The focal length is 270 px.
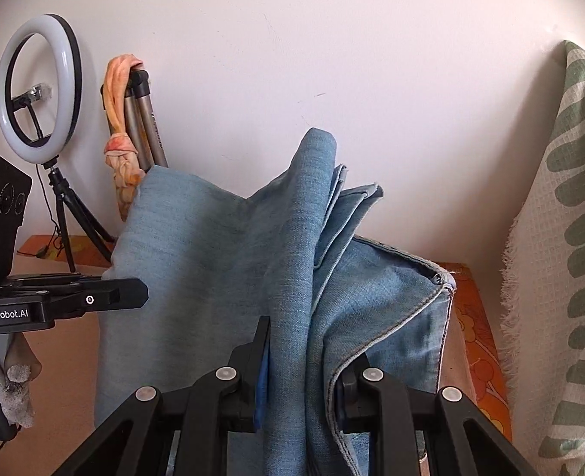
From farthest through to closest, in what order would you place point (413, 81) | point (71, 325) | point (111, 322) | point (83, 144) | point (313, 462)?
point (83, 144), point (71, 325), point (413, 81), point (111, 322), point (313, 462)

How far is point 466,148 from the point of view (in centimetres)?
27.3

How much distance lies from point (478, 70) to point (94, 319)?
2.040 feet

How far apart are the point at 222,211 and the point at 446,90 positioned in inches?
11.18

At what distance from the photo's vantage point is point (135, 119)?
25.0cm

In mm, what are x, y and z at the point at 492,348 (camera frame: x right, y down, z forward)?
(267, 142, 254)

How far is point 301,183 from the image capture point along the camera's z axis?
130 mm

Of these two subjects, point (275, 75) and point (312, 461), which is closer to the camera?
point (312, 461)

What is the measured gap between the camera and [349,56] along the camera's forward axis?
23.9 centimetres

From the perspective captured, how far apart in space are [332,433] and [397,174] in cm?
31.1

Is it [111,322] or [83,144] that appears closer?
[111,322]

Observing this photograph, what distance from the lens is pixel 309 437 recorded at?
78mm

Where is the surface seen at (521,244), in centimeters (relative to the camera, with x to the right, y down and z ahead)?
(29.9, 0.3, 24.9)

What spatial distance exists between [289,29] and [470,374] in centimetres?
44.7

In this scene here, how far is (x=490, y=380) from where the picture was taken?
0.722ft

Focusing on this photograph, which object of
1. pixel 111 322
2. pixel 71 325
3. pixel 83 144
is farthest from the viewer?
pixel 83 144

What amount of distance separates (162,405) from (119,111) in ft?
0.966

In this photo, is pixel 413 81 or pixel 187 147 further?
pixel 187 147

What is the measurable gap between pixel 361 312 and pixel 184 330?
0.397ft

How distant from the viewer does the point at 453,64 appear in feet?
0.704

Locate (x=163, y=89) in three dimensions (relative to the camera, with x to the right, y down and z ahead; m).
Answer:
(-0.172, -0.201, 0.284)

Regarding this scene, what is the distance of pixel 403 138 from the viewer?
0.288 m

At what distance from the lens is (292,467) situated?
0.225 ft
